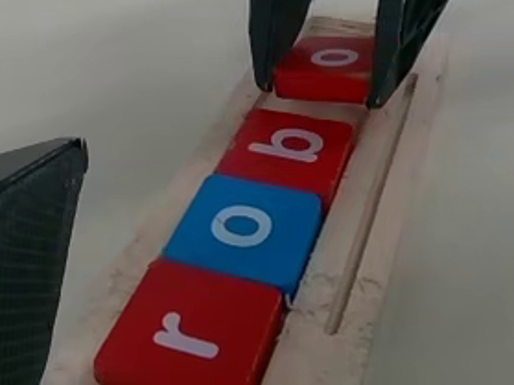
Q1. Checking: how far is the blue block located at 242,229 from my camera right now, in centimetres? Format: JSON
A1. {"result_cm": 16.1}

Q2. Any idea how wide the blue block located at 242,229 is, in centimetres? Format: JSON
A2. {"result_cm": 3.0}

